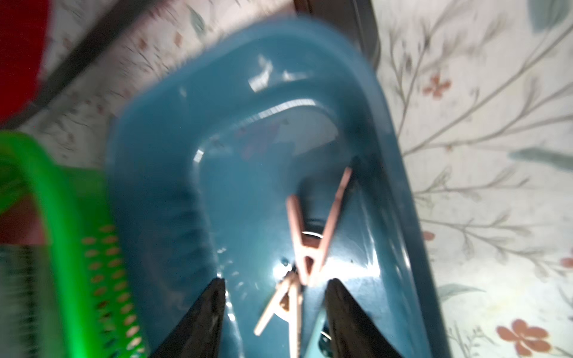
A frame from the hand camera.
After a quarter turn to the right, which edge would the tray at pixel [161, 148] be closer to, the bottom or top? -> Top.
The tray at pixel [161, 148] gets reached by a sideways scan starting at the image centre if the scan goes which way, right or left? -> Left.
